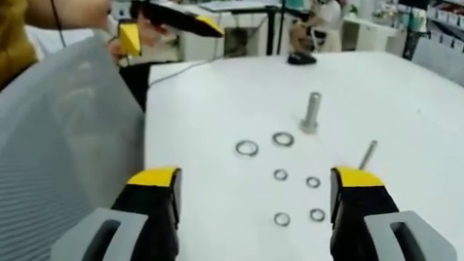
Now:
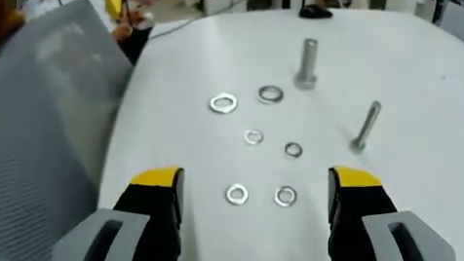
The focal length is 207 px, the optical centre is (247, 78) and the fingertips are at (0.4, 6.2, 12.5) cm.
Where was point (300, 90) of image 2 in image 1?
[306, 134]
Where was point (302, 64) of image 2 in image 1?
[307, 113]
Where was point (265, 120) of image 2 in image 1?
[281, 161]
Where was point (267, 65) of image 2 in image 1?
[273, 113]
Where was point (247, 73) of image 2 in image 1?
[257, 120]
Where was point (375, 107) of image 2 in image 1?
[373, 145]
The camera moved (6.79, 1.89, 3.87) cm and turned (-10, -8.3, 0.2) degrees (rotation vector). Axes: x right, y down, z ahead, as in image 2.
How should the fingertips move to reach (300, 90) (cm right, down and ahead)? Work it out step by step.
In image 1: (306, 134)
Lens distortion: small
With the camera's turn undone = (306, 134) rotated by (10, 8.3, -0.2) degrees = (338, 98)
Disparity in x = 338 - 300 = 38 px
Pixels from centre = 338 - 247 = 91 px
Depth = (focal length · move right - pixels from centre · move ahead) / disparity = (207 · 6.79 - 91 · 3.87) / 38 = (1405.53 - 352.17) / 38 = 1053.36 / 38 = 27.7 cm
Right of the camera ≈ 7.2 cm
Down from the camera ≈ 1.6 cm
Offset = (right, down, depth) - fingertips = (7.2, 1.6, 27.7) - (0.4, 6.2, 12.5) = (6.8, -4.6, 15.2) cm
Between the fingers? no
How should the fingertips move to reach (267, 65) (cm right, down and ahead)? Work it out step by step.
In image 1: (273, 113)
Lens distortion: small
With the camera's turn undone = (273, 113) rotated by (10, 8.3, -0.2) degrees = (304, 77)
Disparity in x = 304 - 267 = 37 px
Pixels from centre = 304 - 247 = 57 px
Depth = (focal length · move right - pixels from centre · move ahead) / disparity = (207 · 6.79 - 57 · 3.87) / 37 = (1405.53 - 220.59) / 37 = 1184.94 / 37 = 32.0 cm
Right of the camera = (x - centre x) · depth / focal length = (267 - 247) · 32.0 / 207 = 3.1 cm
Down from the camera = (y - centre y) · depth / focal length = (65 - 78) · 32.0 / 207 = -2.0 cm
Offset = (right, down, depth) - fingertips = (3.1, -2.0, 32.0) - (0.4, 6.2, 12.5) = (2.7, -8.2, 19.5) cm
Between the fingers? no
